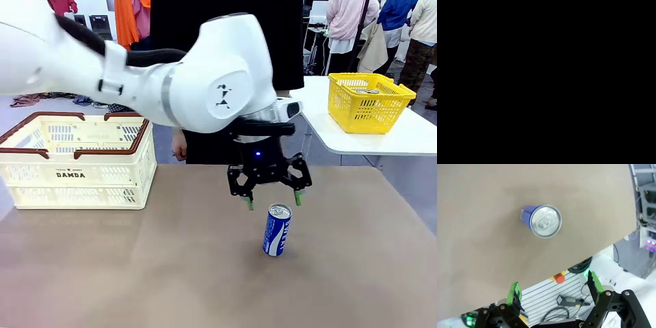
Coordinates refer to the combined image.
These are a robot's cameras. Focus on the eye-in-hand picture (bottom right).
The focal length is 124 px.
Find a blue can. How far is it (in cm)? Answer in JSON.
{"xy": [543, 221], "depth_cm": 18.4}
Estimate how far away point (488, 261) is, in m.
0.306
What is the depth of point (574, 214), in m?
0.342
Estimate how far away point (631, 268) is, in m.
2.224
